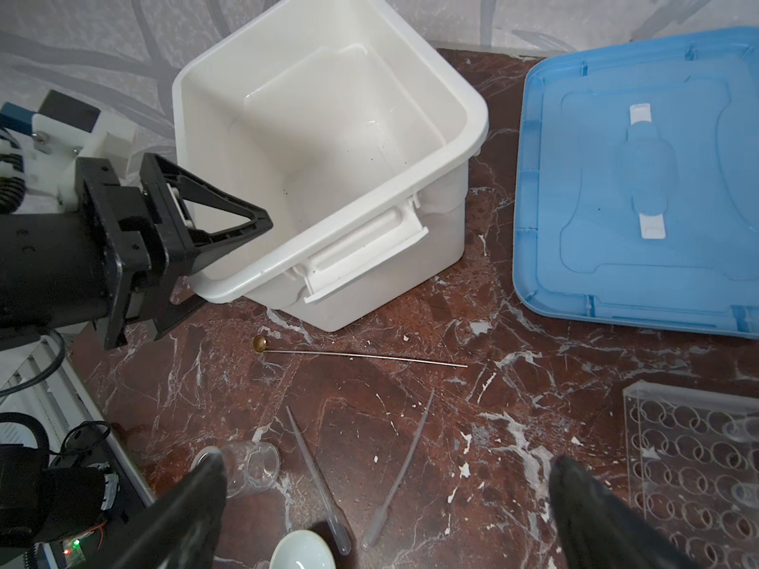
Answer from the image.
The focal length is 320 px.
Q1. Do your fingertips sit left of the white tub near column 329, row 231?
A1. no

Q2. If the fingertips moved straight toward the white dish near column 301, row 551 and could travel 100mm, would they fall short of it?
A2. yes

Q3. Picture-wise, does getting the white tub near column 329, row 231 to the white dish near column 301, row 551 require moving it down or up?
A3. down

